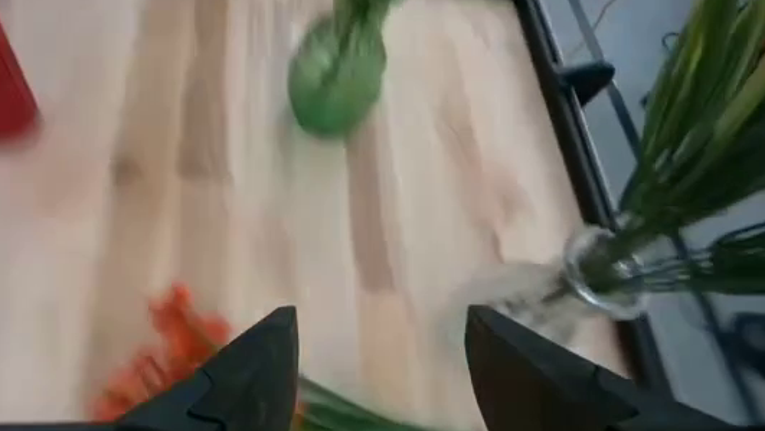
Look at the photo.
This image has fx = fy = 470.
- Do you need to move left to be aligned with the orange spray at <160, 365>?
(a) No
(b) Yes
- b
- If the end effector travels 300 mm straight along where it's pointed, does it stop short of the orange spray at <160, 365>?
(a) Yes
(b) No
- b
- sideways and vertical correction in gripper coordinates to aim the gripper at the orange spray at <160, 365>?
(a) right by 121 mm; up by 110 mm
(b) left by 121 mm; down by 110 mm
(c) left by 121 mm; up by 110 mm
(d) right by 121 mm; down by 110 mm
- b
